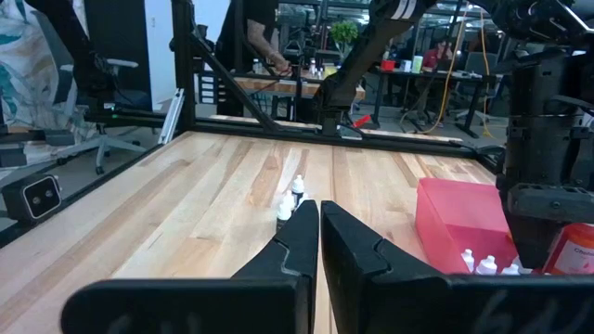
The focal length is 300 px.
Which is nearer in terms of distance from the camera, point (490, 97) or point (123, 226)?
point (123, 226)

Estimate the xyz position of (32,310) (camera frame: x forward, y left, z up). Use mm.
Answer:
(263, 232, -126)

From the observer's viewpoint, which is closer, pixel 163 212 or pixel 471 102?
pixel 163 212

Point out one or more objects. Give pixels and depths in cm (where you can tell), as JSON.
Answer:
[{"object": "loose bottles", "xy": [292, 200]}, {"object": "tray", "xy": [454, 218], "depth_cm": 44.4}]

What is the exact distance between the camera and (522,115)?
0.279m

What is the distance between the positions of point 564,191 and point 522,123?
0.072 m

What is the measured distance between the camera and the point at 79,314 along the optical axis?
0.110 ft

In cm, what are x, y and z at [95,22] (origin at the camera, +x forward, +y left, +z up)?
(261.5, 175.7, 126.3)

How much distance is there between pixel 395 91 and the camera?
3773mm

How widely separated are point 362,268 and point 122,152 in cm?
293.1

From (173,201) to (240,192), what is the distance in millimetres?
103

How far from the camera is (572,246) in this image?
1.042ft

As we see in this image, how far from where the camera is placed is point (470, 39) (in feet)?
11.393

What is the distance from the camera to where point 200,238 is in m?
0.374

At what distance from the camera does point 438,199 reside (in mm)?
436

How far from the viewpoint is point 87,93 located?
828 millimetres

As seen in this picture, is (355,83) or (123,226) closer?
(123,226)

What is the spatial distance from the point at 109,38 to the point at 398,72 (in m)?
2.897
